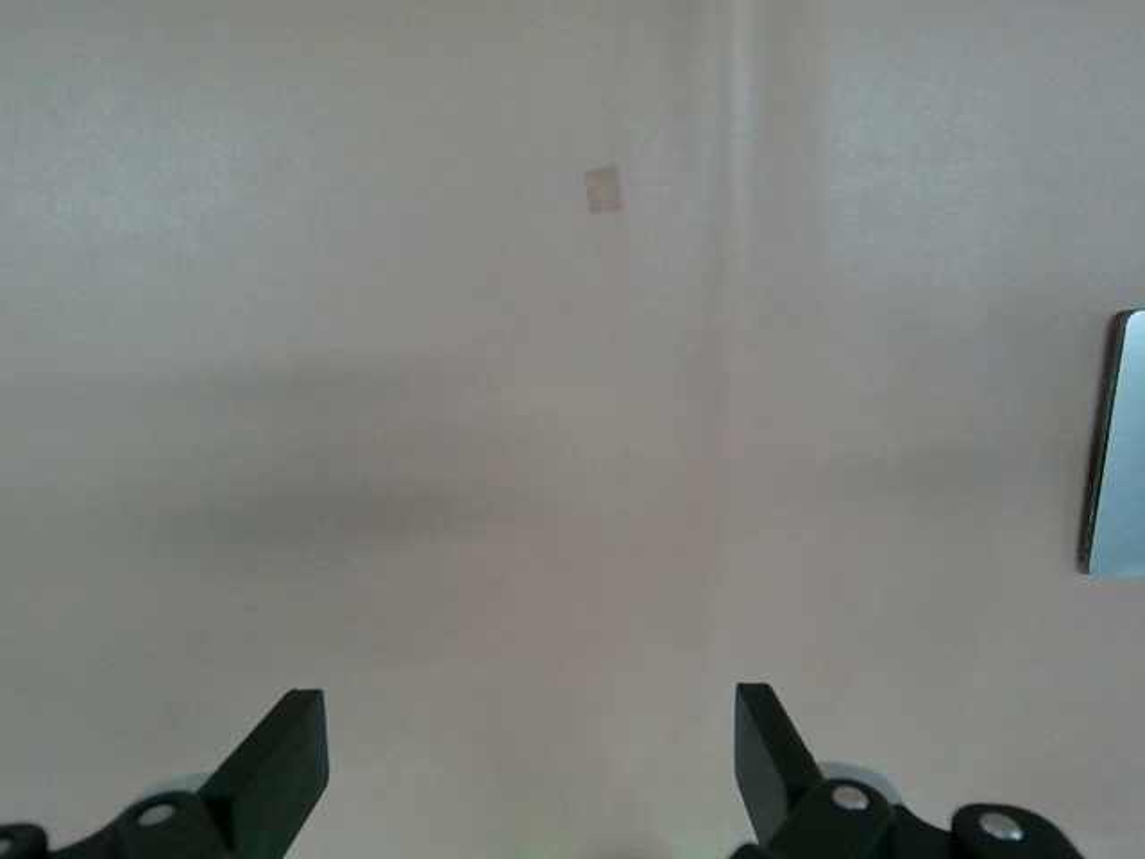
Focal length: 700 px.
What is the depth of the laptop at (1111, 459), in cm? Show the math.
Physical size ≈ 20.4 cm
Opposite edges: (1111, 326), (1111, 577)
Apparent size = 577 - 326 = 251 px
Depth = focal length × physical size / apparent size = 700 × 20.4 / 251 = 56.9 cm
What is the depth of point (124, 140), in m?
0.471
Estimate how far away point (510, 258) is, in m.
0.493
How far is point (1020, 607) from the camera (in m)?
0.567
